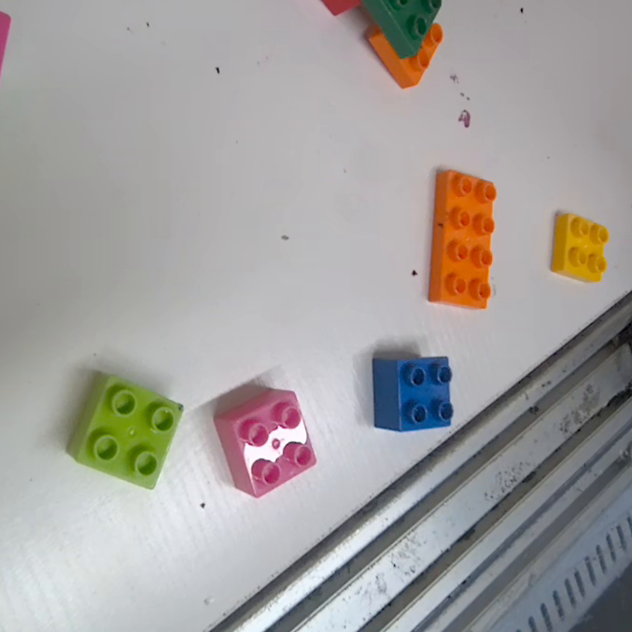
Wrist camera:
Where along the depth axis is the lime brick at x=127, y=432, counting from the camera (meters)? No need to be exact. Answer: 0.23
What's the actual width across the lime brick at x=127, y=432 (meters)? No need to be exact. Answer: 0.03
